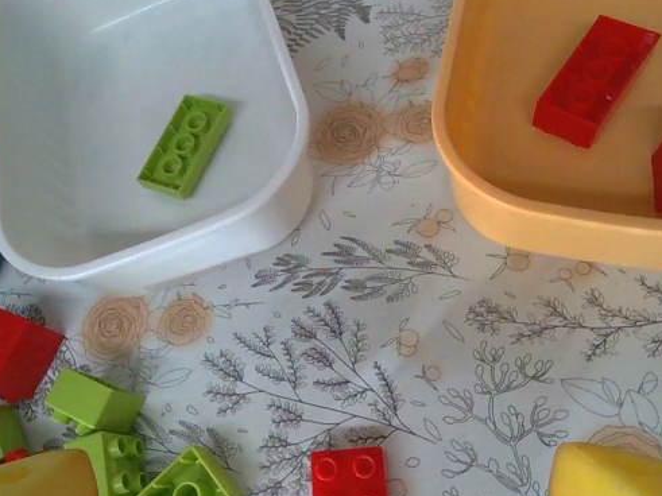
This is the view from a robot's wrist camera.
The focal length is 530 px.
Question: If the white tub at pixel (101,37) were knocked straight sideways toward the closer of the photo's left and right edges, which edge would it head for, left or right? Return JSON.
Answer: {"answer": "left"}

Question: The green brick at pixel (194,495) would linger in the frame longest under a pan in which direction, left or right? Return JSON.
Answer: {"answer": "left"}

